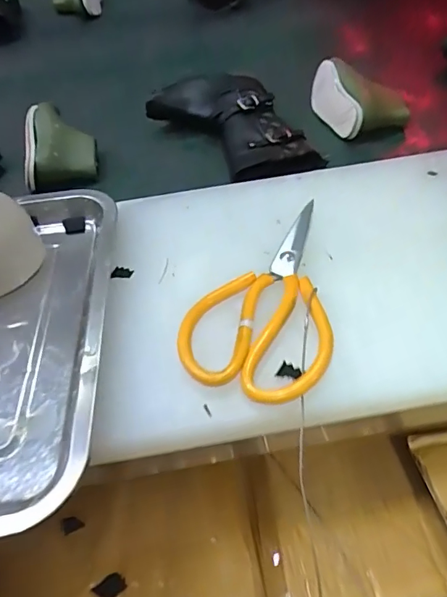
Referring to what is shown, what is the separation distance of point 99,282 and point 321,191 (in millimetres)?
213

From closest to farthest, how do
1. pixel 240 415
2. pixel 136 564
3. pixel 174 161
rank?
pixel 240 415 < pixel 136 564 < pixel 174 161

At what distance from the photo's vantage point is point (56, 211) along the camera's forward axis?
0.42 metres

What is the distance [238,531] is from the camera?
14.72 inches

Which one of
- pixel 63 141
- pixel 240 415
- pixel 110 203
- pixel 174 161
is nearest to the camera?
pixel 240 415

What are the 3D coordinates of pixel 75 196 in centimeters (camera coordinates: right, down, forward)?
(-13.5, -9.3, 41.4)

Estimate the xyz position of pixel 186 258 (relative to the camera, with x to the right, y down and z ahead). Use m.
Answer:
(-0.031, -0.033, 0.378)

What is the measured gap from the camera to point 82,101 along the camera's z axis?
0.79m

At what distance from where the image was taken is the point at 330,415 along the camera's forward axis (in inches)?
11.75

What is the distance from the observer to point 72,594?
342 mm

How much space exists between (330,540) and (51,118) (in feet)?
1.74

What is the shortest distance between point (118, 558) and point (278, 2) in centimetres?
93.8

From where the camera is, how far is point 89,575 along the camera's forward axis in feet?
1.15

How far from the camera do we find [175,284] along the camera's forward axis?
36.3cm

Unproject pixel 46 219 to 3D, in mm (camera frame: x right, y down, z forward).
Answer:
(-161, -72, 413)

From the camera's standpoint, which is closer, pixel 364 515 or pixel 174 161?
pixel 364 515

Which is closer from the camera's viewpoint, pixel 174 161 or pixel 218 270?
pixel 218 270

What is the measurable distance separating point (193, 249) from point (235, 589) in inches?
10.47

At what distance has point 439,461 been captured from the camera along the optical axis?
37.0 cm

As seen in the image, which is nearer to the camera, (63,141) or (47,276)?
(47,276)

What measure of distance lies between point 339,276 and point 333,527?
20.3cm

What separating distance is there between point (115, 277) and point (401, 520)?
0.31 m

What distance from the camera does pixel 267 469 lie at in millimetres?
397
